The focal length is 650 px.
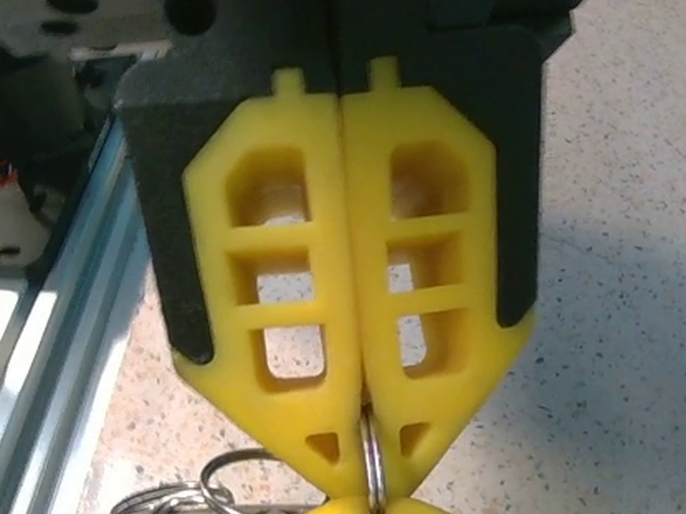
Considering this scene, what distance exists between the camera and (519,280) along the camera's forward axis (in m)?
0.089

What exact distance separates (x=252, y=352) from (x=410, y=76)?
0.041m

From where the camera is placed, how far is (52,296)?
12.65 inches

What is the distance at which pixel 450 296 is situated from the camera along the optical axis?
88 mm

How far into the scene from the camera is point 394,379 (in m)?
0.091

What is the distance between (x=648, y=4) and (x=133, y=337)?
470 mm

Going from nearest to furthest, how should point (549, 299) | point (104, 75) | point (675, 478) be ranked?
point (675, 478) < point (549, 299) < point (104, 75)

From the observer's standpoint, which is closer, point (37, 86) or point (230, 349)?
point (230, 349)

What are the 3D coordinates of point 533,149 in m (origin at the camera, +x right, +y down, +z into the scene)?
(0.025, -0.014, 0.084)

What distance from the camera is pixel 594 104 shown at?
42.6 centimetres

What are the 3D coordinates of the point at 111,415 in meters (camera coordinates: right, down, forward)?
(-0.098, 0.068, 0.276)

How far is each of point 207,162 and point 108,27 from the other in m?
0.033

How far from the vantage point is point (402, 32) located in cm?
7.9

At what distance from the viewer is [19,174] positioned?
0.359 meters

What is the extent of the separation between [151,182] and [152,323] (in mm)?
241

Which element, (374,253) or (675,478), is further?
(675,478)

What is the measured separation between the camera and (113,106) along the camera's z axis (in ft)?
1.374

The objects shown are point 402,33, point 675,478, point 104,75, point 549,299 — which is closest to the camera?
point 402,33

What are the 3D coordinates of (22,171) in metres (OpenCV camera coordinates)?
(-0.174, -0.046, 0.360)

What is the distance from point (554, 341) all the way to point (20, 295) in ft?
0.850

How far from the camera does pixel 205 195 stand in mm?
81

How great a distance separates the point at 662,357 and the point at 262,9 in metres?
0.277
